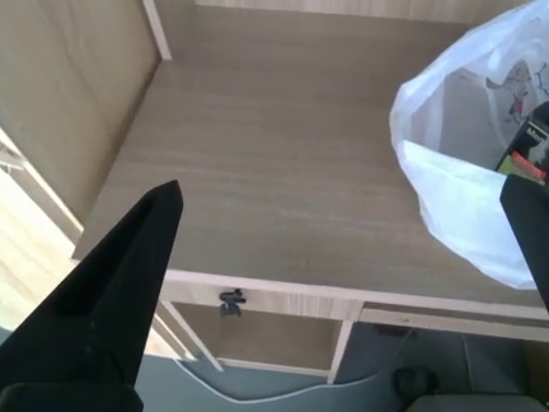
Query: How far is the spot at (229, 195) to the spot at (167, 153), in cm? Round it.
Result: 10 cm
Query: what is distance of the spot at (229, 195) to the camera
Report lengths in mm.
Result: 493 mm
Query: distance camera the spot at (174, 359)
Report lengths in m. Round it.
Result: 1.09 m
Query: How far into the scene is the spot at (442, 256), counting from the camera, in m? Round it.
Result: 0.44 m
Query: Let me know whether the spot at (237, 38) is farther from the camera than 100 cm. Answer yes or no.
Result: no
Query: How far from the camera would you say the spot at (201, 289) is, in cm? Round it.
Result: 51 cm
